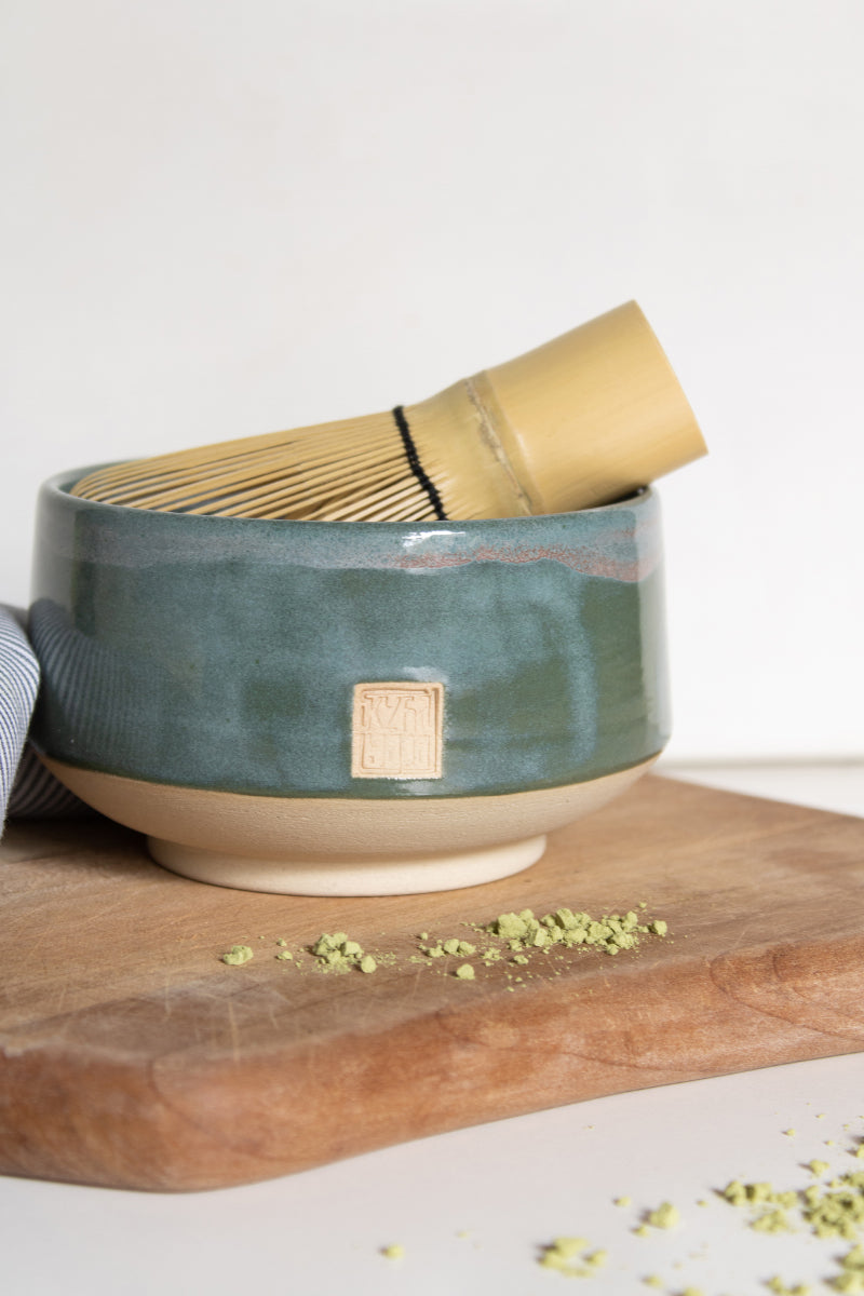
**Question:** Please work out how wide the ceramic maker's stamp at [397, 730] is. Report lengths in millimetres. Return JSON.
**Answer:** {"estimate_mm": 17}

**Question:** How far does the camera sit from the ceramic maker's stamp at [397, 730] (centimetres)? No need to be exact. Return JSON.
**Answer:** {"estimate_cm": 43}

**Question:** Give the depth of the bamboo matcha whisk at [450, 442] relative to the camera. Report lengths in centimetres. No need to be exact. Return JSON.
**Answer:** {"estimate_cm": 45}

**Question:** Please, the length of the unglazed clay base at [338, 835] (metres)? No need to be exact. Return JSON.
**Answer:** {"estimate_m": 0.11}

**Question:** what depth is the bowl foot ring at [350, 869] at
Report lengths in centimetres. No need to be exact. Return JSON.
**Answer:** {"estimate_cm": 45}

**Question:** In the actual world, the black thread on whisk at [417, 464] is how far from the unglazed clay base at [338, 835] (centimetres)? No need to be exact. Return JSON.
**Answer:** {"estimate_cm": 7}

